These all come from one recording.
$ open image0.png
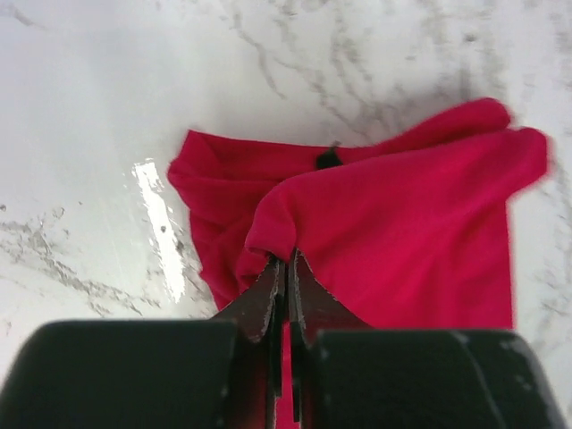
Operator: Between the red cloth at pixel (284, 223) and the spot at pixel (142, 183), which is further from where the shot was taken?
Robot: the spot at pixel (142, 183)
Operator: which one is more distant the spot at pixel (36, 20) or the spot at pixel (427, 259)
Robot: the spot at pixel (427, 259)
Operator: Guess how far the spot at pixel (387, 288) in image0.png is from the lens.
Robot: about 8.0 inches
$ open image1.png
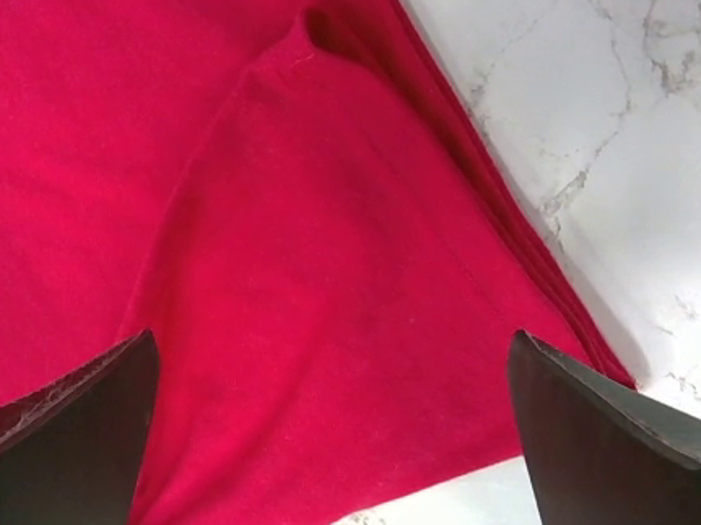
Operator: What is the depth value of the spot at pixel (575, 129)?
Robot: about 6.2 inches
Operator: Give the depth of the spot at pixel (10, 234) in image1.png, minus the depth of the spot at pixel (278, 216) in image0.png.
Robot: 3.9 inches
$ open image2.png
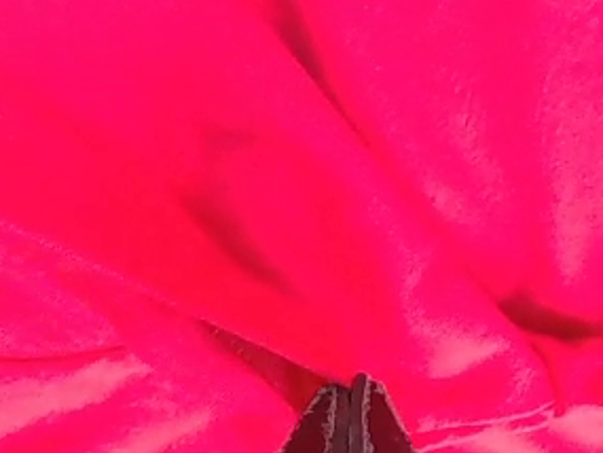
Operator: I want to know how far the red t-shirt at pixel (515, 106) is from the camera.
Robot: about 6.2 inches
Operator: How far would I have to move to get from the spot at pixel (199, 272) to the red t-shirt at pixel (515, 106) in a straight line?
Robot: about 2.7 inches
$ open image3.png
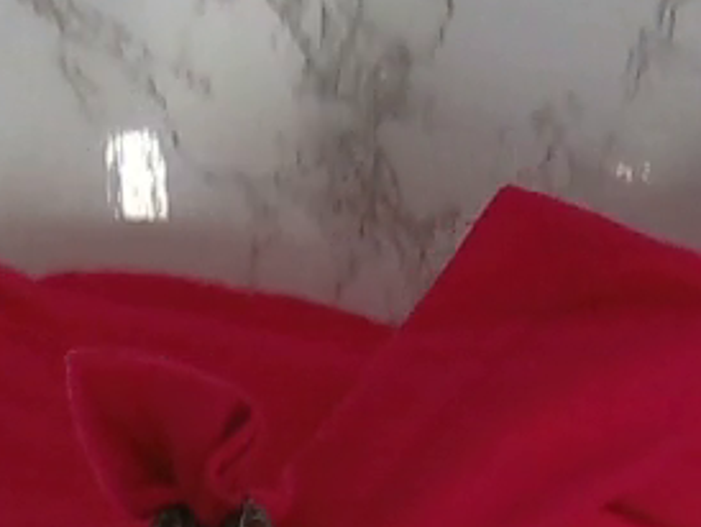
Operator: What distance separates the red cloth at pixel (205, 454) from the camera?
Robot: about 5.8 inches
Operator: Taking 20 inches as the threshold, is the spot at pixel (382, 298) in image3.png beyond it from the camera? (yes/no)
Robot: no
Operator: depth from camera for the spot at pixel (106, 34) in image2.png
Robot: about 5.7 inches
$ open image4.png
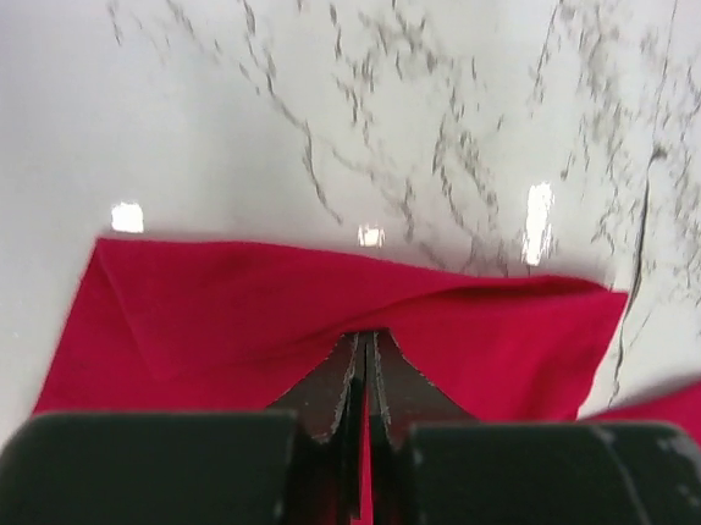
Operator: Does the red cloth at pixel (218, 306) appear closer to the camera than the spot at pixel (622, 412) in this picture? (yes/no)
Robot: yes
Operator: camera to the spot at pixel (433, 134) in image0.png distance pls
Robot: about 7.6 inches
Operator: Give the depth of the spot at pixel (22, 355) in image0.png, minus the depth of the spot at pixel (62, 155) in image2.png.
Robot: -4.8 inches
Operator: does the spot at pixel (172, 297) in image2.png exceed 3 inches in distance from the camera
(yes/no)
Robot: yes
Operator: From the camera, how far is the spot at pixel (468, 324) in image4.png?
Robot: about 6.1 inches
